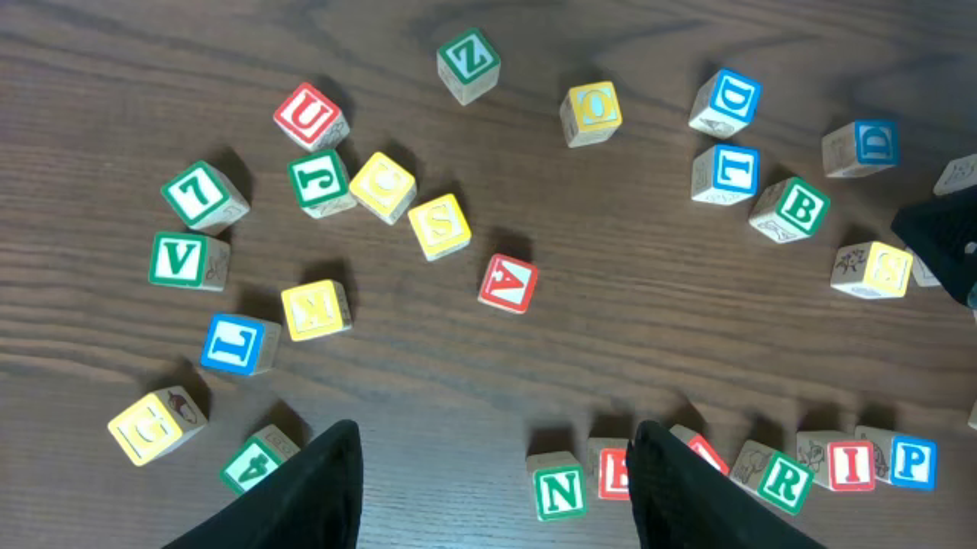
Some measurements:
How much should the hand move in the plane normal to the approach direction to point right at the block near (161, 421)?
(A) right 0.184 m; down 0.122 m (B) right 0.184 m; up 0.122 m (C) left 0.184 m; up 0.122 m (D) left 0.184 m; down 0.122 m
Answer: (D) left 0.184 m; down 0.122 m
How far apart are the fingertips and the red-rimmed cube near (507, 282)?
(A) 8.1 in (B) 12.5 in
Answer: (A) 8.1 in
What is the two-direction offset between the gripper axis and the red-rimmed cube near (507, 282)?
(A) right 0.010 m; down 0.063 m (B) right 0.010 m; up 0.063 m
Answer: (A) right 0.010 m; down 0.063 m
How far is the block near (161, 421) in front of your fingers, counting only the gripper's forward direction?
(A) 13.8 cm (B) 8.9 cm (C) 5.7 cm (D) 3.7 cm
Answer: (A) 13.8 cm
